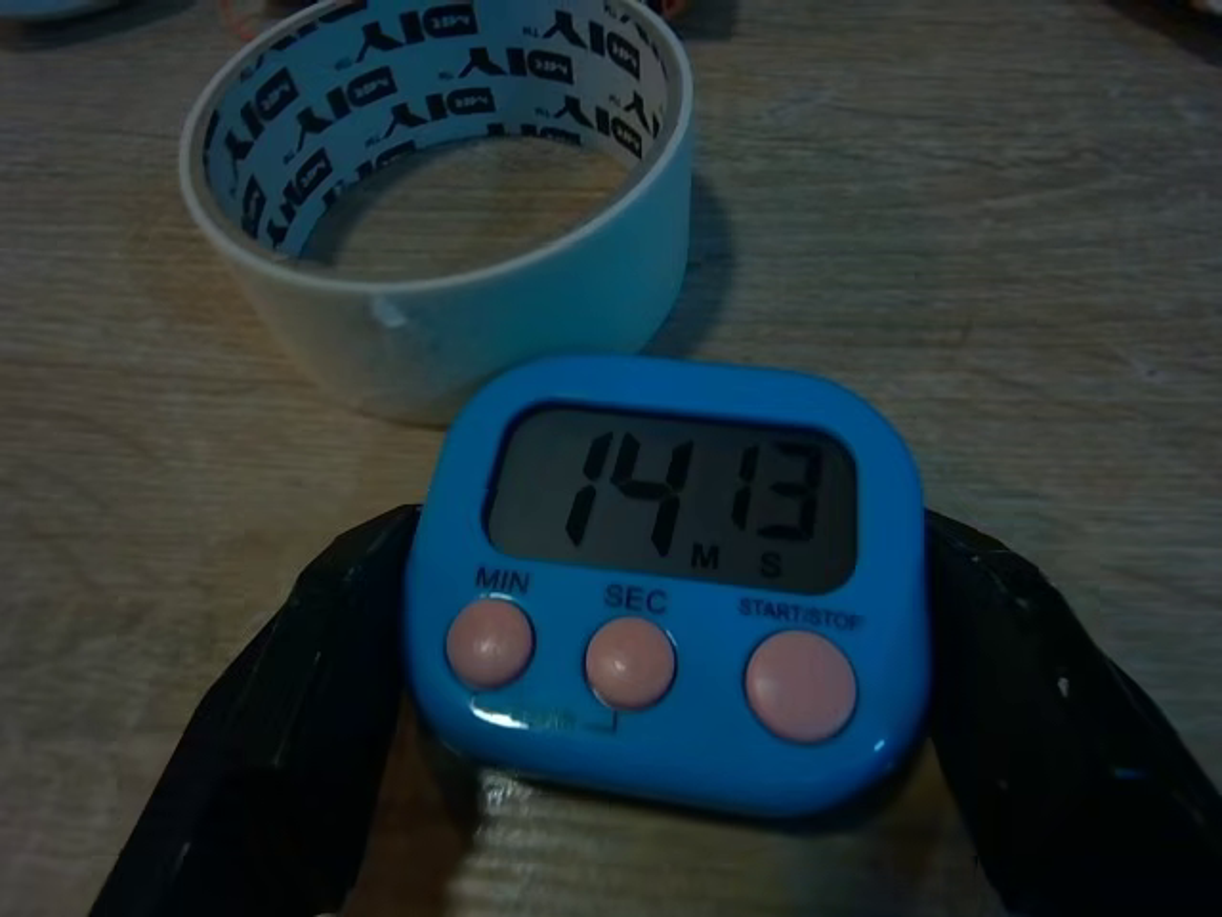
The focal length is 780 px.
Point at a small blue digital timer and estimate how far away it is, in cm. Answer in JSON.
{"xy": [663, 583], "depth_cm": 8.8}
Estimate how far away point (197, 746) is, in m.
0.07
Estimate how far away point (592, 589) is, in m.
0.09
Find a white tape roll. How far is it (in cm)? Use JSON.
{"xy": [350, 86], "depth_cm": 14.5}
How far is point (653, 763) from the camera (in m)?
0.08
